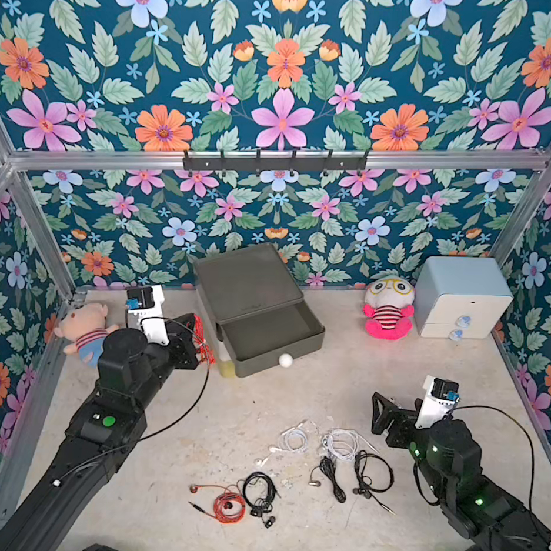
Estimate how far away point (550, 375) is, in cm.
98.1
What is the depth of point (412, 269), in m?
1.219
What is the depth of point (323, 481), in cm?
88.3
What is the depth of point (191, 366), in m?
0.671
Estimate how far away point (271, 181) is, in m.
1.015
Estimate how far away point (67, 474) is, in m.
0.490
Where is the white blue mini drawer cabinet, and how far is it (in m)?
(455, 298), 1.006 m
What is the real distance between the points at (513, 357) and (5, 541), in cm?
116.9
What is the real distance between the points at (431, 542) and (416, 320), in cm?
54.7
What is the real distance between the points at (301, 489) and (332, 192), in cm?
68.0
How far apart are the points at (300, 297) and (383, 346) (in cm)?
31.7
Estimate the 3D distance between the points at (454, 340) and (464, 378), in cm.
10.4
